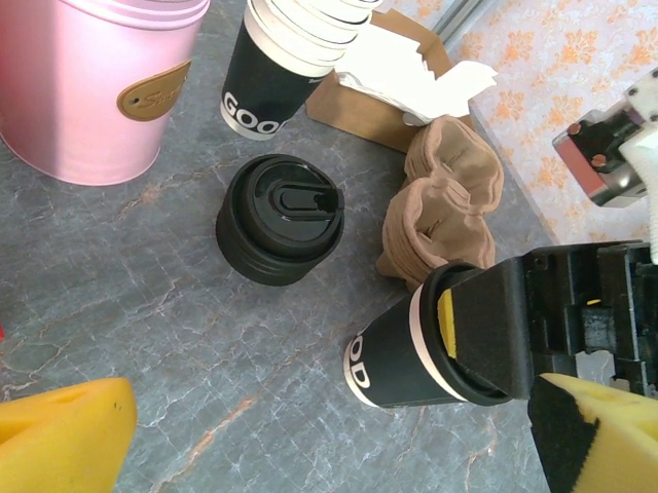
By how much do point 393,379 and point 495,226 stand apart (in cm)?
35.5

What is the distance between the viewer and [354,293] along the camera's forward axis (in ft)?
1.187

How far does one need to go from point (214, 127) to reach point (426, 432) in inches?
12.67

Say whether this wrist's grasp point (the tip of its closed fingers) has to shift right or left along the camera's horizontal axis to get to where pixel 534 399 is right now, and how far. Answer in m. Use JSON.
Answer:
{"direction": "right", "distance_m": 0.046}

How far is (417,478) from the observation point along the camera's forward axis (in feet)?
1.012

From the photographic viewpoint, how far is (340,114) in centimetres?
44.2

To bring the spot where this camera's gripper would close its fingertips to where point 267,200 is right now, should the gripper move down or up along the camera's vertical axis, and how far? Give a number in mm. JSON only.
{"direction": "up", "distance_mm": 66}

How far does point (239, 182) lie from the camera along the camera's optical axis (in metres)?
0.284

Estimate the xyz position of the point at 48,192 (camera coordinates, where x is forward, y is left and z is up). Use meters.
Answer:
(0.266, 0.183, 0.036)

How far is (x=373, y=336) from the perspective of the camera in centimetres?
28.4

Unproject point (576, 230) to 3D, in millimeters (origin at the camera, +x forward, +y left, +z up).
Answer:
(638, -401, 27)

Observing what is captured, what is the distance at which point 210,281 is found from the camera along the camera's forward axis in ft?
0.970

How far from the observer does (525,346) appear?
6.60 inches

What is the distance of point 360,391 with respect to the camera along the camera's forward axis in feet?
1.005

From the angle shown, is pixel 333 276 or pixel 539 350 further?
pixel 333 276

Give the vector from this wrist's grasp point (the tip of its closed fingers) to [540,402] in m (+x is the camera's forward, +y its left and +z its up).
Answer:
(-0.005, -0.046, 0.001)

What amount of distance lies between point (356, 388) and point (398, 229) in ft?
0.432

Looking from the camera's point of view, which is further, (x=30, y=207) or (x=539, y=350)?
(x=30, y=207)

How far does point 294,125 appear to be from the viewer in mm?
426

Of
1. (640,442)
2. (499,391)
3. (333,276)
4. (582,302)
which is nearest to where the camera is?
(640,442)

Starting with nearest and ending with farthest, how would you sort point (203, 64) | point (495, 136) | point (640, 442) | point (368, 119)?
1. point (640, 442)
2. point (203, 64)
3. point (368, 119)
4. point (495, 136)

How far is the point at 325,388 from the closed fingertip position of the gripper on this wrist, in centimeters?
22.2

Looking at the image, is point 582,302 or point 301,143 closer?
point 582,302

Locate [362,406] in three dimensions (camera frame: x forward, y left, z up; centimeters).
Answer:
(31.3, -3.0, -12.3)

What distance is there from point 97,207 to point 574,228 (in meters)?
0.664

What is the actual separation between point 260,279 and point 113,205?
11.6 cm

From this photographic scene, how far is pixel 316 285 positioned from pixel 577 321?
0.699 ft
